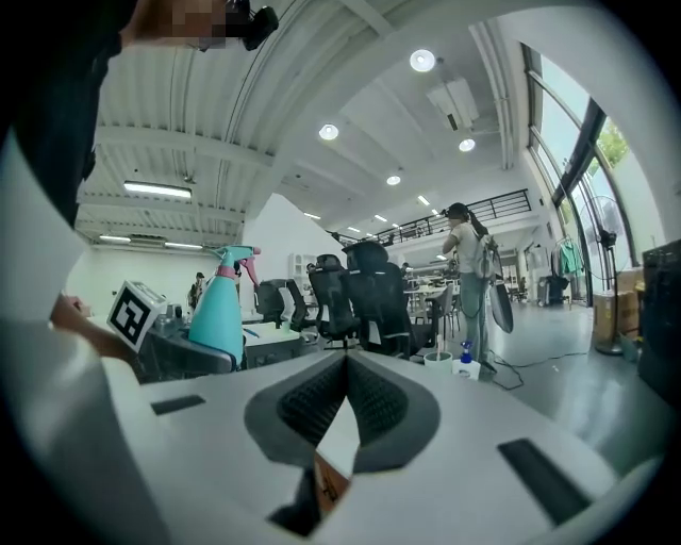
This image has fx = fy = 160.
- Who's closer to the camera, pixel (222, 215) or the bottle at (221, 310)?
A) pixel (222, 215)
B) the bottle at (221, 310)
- B
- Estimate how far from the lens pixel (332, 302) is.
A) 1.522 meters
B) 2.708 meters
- A
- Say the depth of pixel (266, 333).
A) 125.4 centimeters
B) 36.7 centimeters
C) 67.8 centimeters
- A
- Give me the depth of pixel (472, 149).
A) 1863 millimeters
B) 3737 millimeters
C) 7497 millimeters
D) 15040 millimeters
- B
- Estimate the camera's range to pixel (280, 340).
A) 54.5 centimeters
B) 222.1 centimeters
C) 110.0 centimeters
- C
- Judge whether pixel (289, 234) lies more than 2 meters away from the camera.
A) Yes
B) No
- A
